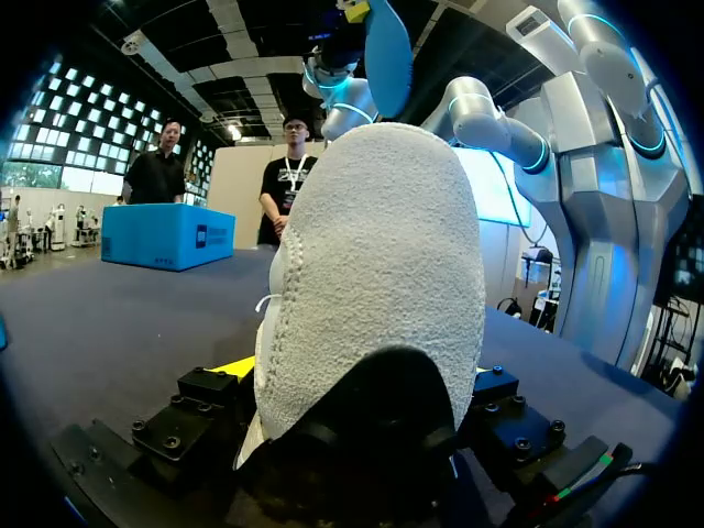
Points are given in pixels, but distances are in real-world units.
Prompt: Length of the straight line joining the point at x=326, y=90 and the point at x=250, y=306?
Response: Around 47.5 centimeters.

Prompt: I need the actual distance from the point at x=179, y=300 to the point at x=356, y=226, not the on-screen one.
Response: About 28.9 centimeters.

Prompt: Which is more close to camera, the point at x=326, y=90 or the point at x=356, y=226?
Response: That's the point at x=356, y=226.

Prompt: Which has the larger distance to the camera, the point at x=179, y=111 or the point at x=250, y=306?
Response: The point at x=179, y=111, I'd say.

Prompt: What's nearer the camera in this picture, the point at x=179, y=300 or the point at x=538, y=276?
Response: Pretty sure it's the point at x=179, y=300.

